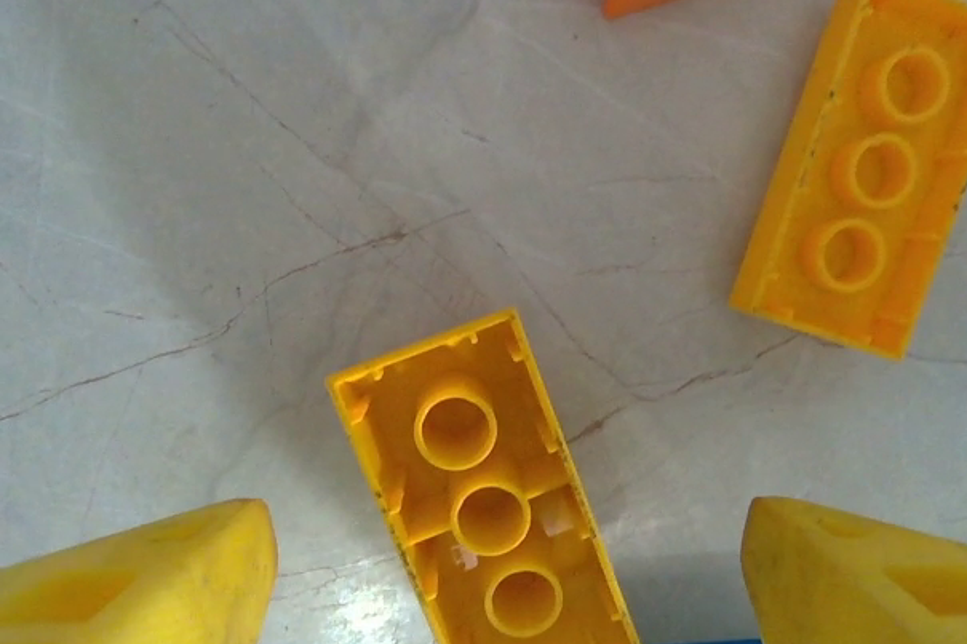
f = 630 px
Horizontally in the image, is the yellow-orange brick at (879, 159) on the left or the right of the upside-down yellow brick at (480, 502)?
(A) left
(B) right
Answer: B
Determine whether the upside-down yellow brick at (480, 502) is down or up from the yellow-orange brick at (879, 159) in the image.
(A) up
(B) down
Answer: B
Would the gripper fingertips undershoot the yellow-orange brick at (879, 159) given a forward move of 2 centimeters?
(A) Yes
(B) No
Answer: A
